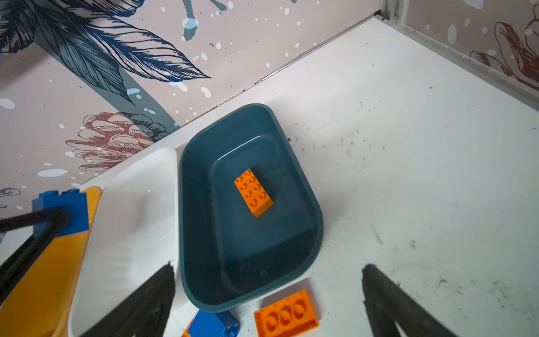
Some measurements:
If the blue brick at (72, 199) and the orange lego at (259, 201) were swept rightward together in the camera's view, which of the orange lego at (259, 201) or the blue brick at (72, 199) would be at the back, liable to be bumped from behind?
The blue brick
Taking error as where the robot ended minus where it should be, in image x increasing rightward: if it should be at the blue brick at (72, 199) but ended at the orange lego at (259, 201), is the error negative or positive?
Positive
